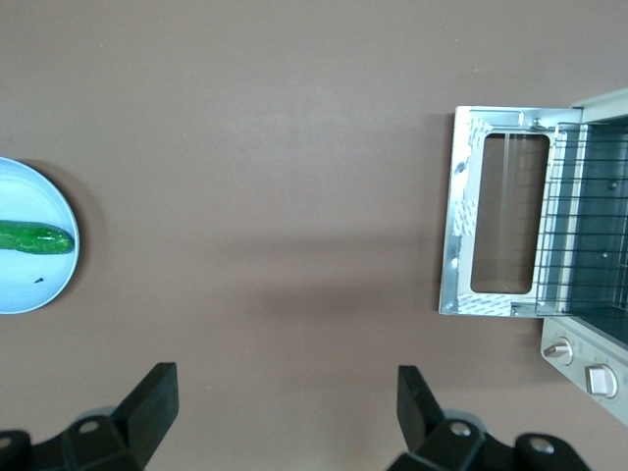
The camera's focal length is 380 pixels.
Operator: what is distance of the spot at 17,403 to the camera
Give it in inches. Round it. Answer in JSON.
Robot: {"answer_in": 24}
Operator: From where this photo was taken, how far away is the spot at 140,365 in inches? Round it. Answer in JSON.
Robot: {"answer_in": 24}
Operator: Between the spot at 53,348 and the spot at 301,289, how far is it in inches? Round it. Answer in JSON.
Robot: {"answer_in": 16}
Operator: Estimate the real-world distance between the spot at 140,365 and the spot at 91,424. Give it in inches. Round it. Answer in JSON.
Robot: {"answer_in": 23}
